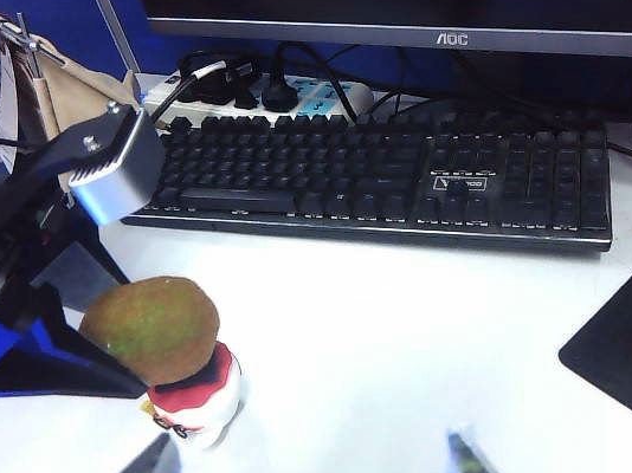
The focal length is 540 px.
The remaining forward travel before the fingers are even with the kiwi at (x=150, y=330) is 5.5 inches.
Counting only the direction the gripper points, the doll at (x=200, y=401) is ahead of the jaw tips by 5.8 inches.
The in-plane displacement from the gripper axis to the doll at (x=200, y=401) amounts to 3.4 inches to the left and 6.5 inches down.
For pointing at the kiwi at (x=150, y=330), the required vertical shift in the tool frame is down.
